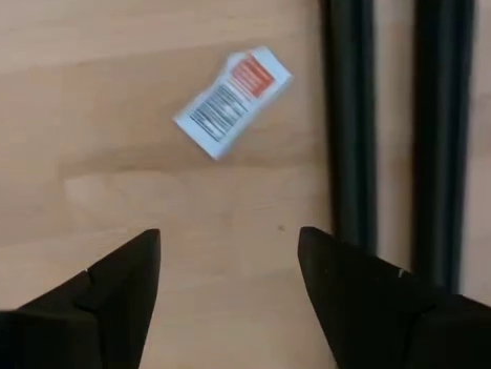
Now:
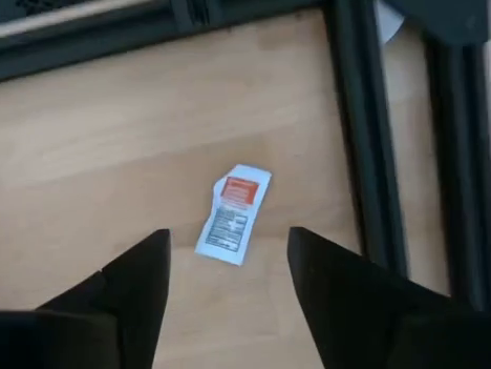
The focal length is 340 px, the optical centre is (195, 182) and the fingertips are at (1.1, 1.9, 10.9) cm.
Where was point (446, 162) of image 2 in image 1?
[425, 97]
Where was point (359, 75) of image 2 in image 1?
out of view
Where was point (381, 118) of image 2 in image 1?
[366, 34]
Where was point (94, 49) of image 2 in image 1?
out of view
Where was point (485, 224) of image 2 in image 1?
[455, 174]
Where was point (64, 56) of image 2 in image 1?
out of view
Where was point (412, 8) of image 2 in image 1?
out of view
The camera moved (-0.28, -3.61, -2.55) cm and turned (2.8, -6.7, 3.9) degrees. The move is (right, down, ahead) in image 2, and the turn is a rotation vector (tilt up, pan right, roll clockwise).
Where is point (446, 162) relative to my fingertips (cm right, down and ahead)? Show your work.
In image 1: (425, 97)
Lens distortion: small
Corrected for the turn = (425, 97) rotated by (-2.8, 6.7, -3.9) degrees = (478, 90)
Disparity in y = 90 − 162 = -72 px
Pixels from centre = 90 − 182 = -92 px
Depth = (focal length × move down − pixels from centre × move ahead) / disparity = (340 × (-3.61) − (-92) × (-2.55)) / (-72) = (-1227.4 − 234.6) / (-72) = -1462 / (-72) = 20.3 cm
Right of the camera ≈ 15.2 cm
Down from the camera ≈ -1.2 cm
From the fingertips = (right, down, depth) − fingertips = (15.2, -1.2, 20.3) − (1.1, 1.9, 10.9) = (14.1, -3.1, 9.4) cm
Between the fingers? no
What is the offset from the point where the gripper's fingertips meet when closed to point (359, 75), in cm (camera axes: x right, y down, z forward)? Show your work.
In image 1: out of view, so can't triangulate
Estimated depth ≈ 18.4 cm
Right of the camera = (x − centre x) × depth / focal length = (359 − 195) × 18.4 / 340 = 8.9 cm
Down from the camera = (y − centre y) × depth / focal length = (75 − 182) × 18.4 / 340 = -5.8 cm
From the fingertips = (right, down, depth) − fingertips = (8.9, -5.8, 18.4) − (1.1, 1.9, 10.9) = (7.8, -7.7, 7.5) cm
Between the fingers? no
